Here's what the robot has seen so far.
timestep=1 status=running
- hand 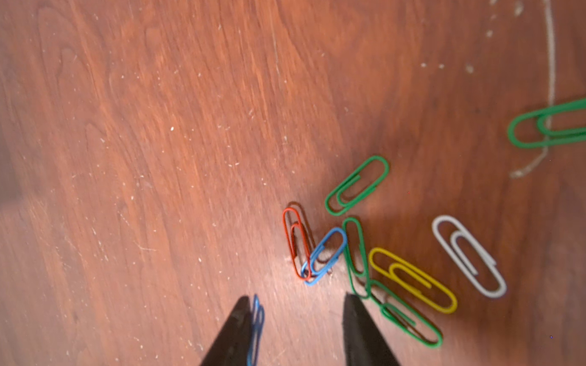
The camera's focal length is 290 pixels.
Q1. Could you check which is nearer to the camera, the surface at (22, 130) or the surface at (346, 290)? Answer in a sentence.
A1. That's the surface at (346, 290).

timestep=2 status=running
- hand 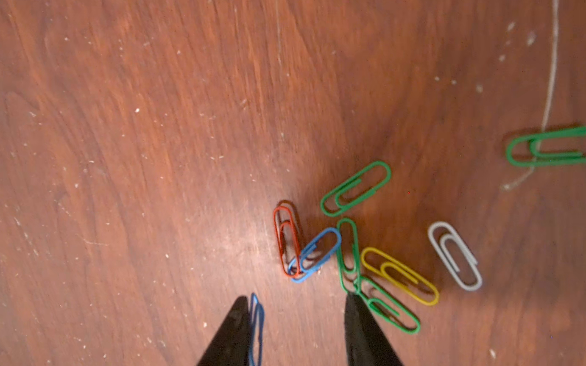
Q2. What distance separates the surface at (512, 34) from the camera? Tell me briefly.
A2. Roughly 7.3 cm.

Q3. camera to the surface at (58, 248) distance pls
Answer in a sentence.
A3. It's 16.0 cm away.

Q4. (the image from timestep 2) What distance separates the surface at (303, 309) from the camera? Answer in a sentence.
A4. It's 12.4 cm away.

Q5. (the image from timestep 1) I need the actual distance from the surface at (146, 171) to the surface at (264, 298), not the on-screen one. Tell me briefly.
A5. ~8.6 cm

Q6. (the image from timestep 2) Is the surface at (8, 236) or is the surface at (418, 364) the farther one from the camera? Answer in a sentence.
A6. That's the surface at (8, 236).

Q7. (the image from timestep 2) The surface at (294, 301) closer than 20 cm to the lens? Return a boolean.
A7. true

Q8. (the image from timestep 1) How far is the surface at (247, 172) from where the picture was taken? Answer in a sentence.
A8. The depth is 12.1 cm.

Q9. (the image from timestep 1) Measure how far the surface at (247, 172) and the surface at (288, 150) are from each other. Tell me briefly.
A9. About 2.3 cm apart.

